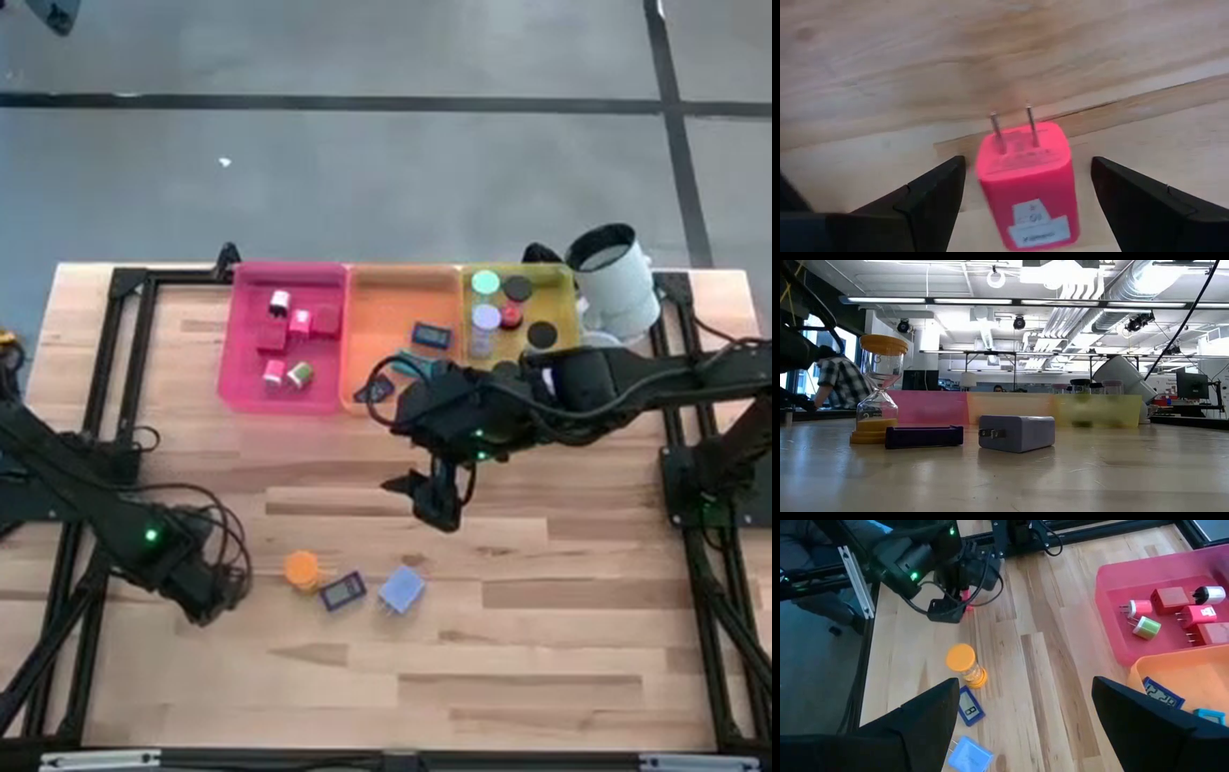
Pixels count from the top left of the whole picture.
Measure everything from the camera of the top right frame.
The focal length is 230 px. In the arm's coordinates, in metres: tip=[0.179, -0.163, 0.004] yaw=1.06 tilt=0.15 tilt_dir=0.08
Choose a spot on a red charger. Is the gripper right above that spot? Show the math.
Red charger: pixel (1026, 183)
Going straight down, the gripper lands at: (1026, 167)
Offset right in the picture ≈ -0.006 m
Offset up in the picture ≈ 0.017 m (measured parallel to the ground, though from here the point appears below the landing spot)
Picture right, in the arm's axes = (cos(yaw), sin(yaw)) = (cos(1.06), sin(1.06)) = (0.489, 0.872)
Picture up, in the arm's axes = (-sin(yaw), cos(yaw)) = (-0.872, 0.489)
Move = offset right * picture right + offset up * picture up = -0.006 * (0.489, 0.872) + 0.017 * (-0.872, 0.489) = (-0.018, 0.003) m
New position = tip + move = (0.179, -0.163) + (-0.018, 0.003) = (0.161, -0.160) m
Length of the move = sqrt((-0.018)^2 + 0.003^2) = 0.018 m
Lined up (within 0.02 m)? 0.018 < 0.02, so yes
